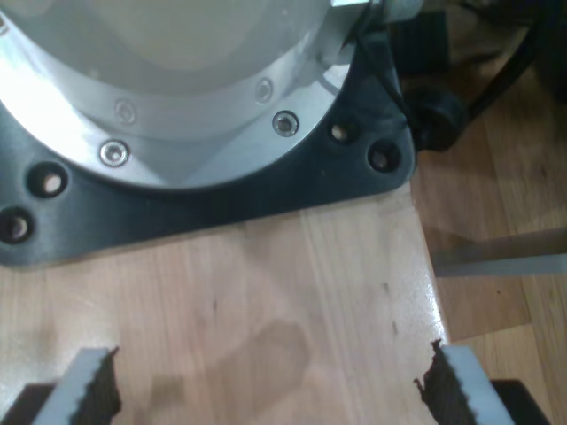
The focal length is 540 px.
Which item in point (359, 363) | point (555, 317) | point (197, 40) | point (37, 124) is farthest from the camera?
point (555, 317)

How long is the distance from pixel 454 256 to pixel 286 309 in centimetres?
85.0

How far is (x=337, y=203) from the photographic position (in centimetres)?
18.9

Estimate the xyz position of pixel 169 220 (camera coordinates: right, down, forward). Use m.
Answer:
(-0.037, 0.001, 0.175)

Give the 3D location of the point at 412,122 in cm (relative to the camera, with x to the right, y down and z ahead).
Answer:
(4.5, -3.3, 19.0)

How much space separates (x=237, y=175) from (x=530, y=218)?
0.97 metres

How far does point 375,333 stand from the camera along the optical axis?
0.611 feet

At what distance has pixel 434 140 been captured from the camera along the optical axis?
7.72 inches

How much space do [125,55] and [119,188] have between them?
0.09 m

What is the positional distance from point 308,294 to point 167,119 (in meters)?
0.09

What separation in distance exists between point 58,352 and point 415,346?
11.7cm

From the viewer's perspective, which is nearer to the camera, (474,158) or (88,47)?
(88,47)

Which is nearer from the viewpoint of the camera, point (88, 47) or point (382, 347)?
point (88, 47)

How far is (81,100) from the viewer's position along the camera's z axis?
0.394 feet

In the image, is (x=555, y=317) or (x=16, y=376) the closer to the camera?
(x=16, y=376)

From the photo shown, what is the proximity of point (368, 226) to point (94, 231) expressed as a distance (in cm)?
9.1

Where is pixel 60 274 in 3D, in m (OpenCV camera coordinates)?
(-0.071, 0.018, 0.172)

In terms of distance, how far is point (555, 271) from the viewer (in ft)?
1.15

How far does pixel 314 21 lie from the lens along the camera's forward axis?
0.295ft

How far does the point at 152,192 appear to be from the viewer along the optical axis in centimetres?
16.3

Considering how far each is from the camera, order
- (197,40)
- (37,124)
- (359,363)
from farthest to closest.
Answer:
(359,363)
(37,124)
(197,40)

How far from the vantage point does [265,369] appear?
0.18m

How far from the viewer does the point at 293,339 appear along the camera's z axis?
182 millimetres
